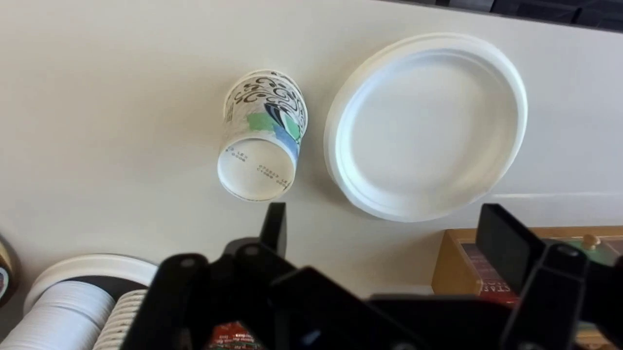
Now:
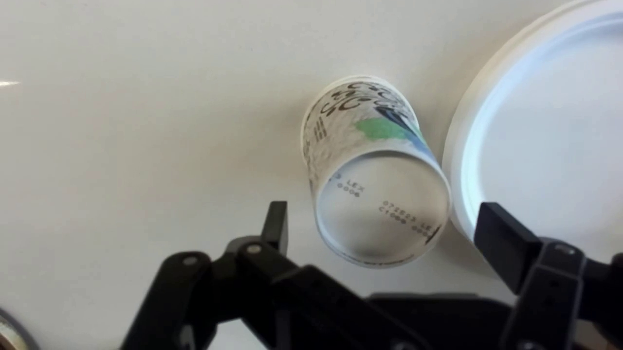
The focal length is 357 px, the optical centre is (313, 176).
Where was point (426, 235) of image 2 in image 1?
[284, 185]
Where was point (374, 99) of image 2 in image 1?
[268, 95]
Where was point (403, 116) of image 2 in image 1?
[282, 111]
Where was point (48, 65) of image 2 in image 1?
[23, 36]
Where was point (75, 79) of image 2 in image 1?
[46, 49]
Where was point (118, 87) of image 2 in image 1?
[81, 58]
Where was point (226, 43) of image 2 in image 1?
[168, 34]
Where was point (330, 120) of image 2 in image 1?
[236, 108]
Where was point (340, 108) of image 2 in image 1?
[245, 100]
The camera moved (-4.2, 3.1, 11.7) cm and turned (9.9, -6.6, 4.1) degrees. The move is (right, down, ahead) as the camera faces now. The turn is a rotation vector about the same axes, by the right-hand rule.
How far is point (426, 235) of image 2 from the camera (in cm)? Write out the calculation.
Same point in image 1: (284, 185)
Lens distortion: small
With the camera's turn undone = (284, 185) rotated by (-9.9, 6.6, -4.1) degrees = (328, 248)
Shift in x = 328 - 426 = -98 px
Pixels from centre = 328 - 313 = 15 px
Depth = (focal length × move right - pixels from centre × move ahead) / shift = (357 × (-4.2) - 15 × 11.7) / (-98) = (-1499.4 - 175.5) / (-98) = -1674.9 / (-98) = 17.1 cm
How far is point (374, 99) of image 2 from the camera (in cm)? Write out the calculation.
Same point in image 1: (268, 95)
Lens distortion: small
With the camera's turn undone = (268, 95) rotated by (-9.9, 6.6, -4.1) degrees = (307, 160)
Shift in x = 307 - 374 = -67 px
Pixels from centre = 307 - 313 = -6 px
Depth = (focal length × move right - pixels from centre × move ahead) / shift = (357 × (-4.2) - (-6) × 11.7) / (-67) = (-1499.4 - (-70.2)) / (-67) = -1429.2 / (-67) = 21.3 cm
